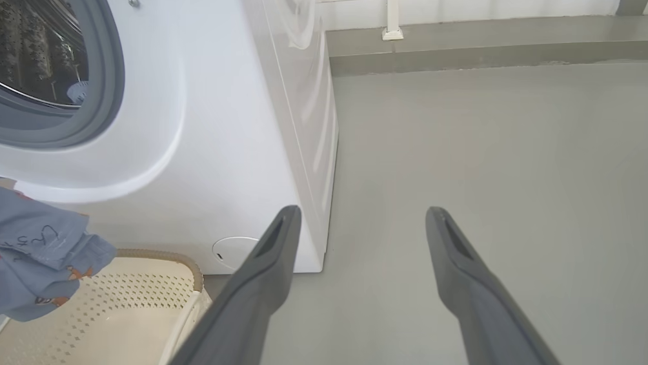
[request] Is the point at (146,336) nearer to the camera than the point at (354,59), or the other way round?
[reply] The point at (146,336).
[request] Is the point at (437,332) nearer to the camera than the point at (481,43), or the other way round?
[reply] The point at (437,332).
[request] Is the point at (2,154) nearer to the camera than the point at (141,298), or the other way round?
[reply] The point at (2,154).
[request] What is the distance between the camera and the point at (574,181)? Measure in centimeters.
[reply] Approx. 54.5 centimetres.
